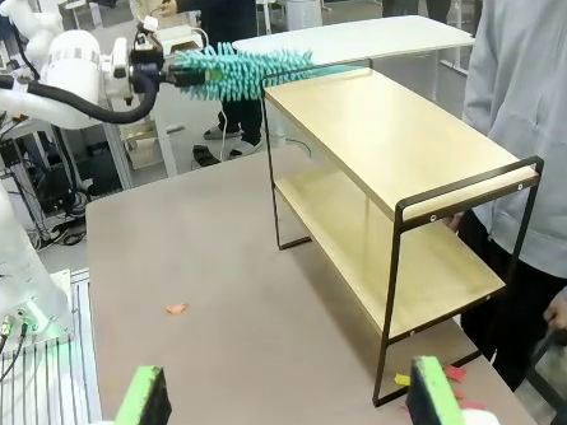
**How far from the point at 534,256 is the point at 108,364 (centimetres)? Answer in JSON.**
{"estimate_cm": 81.9}

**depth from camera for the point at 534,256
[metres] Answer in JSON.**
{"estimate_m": 0.809}

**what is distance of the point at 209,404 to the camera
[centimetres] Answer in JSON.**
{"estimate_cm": 65.9}

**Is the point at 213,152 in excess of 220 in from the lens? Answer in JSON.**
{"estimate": false}

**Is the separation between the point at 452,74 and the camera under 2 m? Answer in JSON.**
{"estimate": false}

